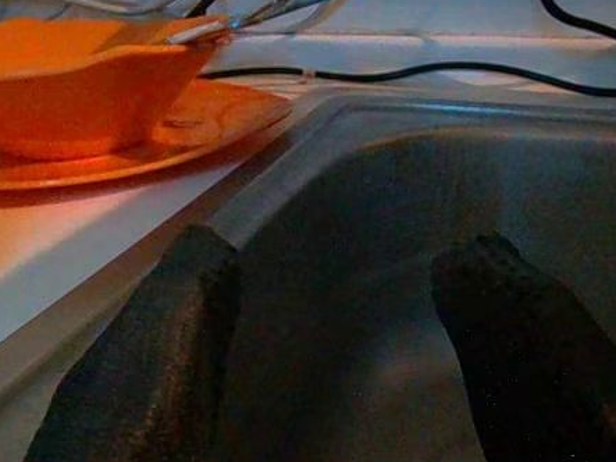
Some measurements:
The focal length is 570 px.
(1) What distance separates pixel (593, 113) from pixel (522, 362) in centimeters? Round it. Leave out the unit.
Solution: 31
(2) what is distance of pixel (522, 362) to the camera
I need it in centimeters. Round it. Leave out the unit.
Solution: 8
(3) How far apart are pixel (454, 89) and pixel (178, 366) in real space, point to point in centimeters? Round it. Leave out the unit.
Solution: 37
(4) Range to pixel (431, 144) in centimeters? Round it. Leave out the unit.
Solution: 33
(5) Determine whether pixel (593, 113) is positioned at a distance of less than 20 centimetres from the camera. True or false?
Solution: False.
